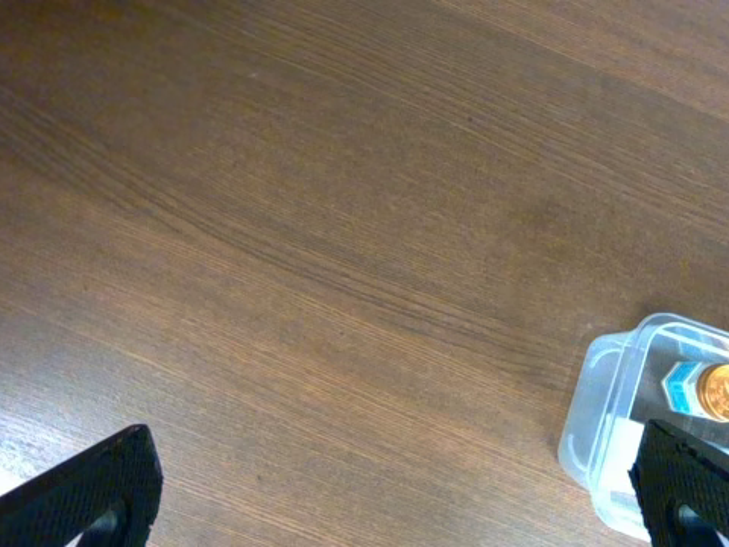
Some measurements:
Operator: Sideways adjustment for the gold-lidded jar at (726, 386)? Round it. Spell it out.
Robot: nine inches right
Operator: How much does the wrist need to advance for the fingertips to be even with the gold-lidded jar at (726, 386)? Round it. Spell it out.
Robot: eight inches
